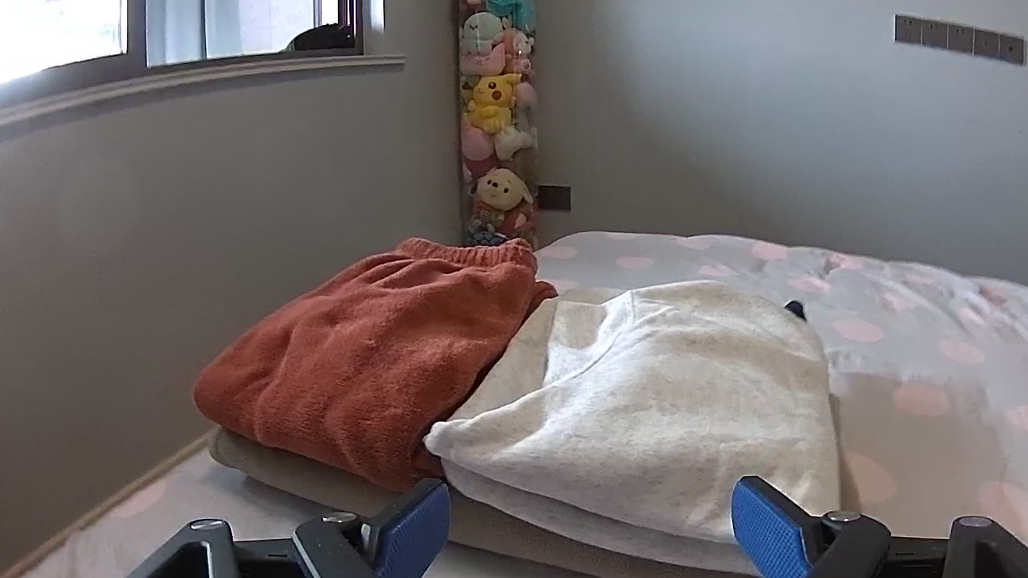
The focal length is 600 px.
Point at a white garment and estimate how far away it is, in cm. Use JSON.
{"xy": [629, 409], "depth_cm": 41.0}
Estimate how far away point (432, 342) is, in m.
0.480
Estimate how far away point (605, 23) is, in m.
1.809
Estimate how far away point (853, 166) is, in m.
1.684
